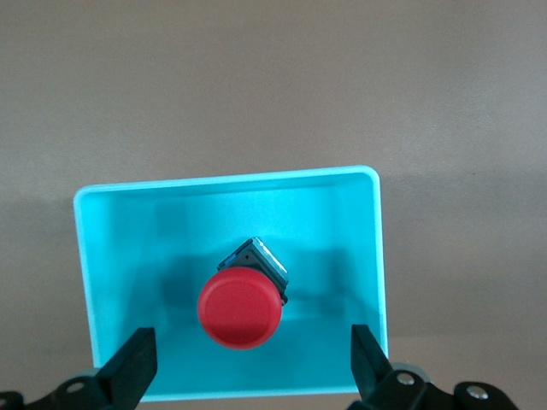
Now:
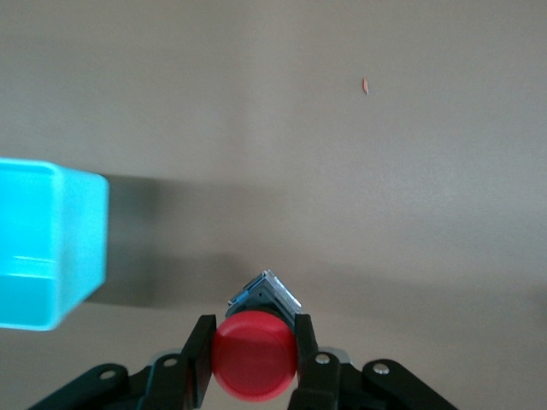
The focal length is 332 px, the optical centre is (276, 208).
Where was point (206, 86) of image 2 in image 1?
[454, 53]
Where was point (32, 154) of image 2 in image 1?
[243, 171]
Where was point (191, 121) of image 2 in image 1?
[440, 99]
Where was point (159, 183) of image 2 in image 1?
[407, 182]
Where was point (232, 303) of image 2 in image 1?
moved
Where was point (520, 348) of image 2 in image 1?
out of view
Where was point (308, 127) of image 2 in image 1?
out of view
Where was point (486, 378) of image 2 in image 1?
out of view
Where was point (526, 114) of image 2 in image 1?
out of view
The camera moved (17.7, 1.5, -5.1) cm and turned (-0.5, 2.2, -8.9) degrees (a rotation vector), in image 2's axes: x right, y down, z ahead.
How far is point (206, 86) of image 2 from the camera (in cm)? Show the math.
In image 1: (454, 53)
Lens distortion: small
With the camera's turn undone = (454, 53) rotated by (0.5, -2.2, 8.9) degrees = (460, 81)
Disparity in x = 460 - 206 = 254 px
Pixels from centre = 460 - 276 = 184 px
Depth = (focal length × move right - pixels from centre × move ahead) / disparity = (332 × 17.7 - 184 × (-5.1)) / 254 = (5876.4 - (-938.4)) / 254 = 6814.8 / 254 = 26.8 cm
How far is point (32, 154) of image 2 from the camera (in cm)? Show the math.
In image 1: (243, 171)
Lens distortion: small
With the camera's turn undone = (243, 171) rotated by (0.5, -2.2, 8.9) degrees = (236, 162)
Disparity in x = 236 - 32 = 204 px
Pixels from centre = 236 - 276 = -40 px
Depth = (focal length × move right - pixels from centre × move ahead) / disparity = (332 × 17.7 - (-40) × (-5.1)) / 204 = (5876.4 - 204) / 204 = 5672.4 / 204 = 27.8 cm
